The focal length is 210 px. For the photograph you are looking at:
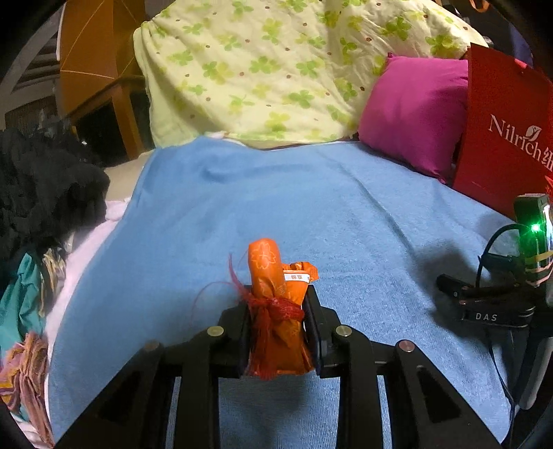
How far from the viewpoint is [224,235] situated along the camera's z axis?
0.30 metres

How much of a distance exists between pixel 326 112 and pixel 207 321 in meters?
0.82

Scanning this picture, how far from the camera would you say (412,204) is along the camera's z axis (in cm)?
28.7

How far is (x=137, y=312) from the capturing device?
8.01 inches

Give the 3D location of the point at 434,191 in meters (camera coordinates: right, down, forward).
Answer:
(0.305, -0.088, 0.318)

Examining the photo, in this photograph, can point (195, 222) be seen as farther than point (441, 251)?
Yes

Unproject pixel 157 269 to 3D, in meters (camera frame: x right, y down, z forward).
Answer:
(-0.165, 0.046, 0.258)

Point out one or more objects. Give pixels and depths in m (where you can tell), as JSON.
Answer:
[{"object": "green clover-print quilt", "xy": [270, 69], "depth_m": 0.680}, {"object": "blue blanket", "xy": [311, 207], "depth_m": 0.318}, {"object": "magenta pillow", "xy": [415, 111], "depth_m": 0.335}, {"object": "wooden cabinet", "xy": [100, 76]}, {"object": "red paper bag", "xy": [501, 131]}]

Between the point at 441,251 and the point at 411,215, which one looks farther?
the point at 411,215

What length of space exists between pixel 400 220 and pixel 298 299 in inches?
8.98

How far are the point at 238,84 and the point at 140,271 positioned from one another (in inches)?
31.36

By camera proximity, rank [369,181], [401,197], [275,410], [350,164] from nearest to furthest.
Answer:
[275,410] < [401,197] < [369,181] < [350,164]

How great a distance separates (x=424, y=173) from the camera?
380 millimetres

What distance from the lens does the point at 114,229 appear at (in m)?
0.37

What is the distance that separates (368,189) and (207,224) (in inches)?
10.83

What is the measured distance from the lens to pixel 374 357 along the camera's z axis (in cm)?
6.5

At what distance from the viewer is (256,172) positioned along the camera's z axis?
1.514 feet

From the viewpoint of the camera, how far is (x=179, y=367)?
6.2cm
